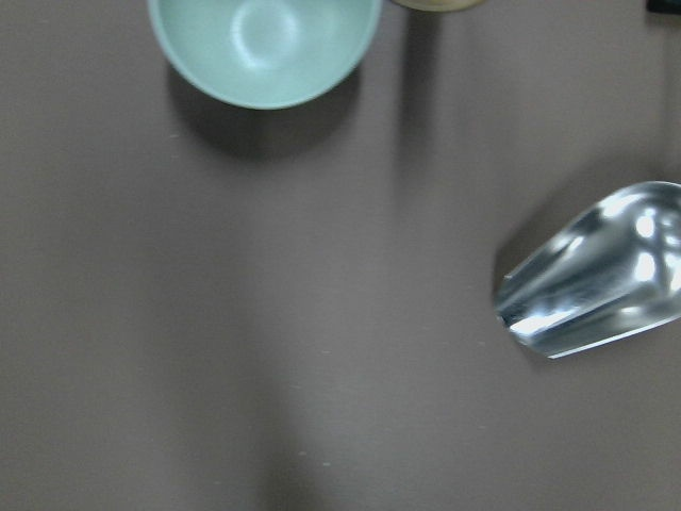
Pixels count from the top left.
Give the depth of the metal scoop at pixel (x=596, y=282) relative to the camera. 34.5 centimeters
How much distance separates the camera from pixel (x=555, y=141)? 36.1 centimeters
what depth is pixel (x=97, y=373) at 35.1 centimeters
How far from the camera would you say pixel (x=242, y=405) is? 35.8 centimeters
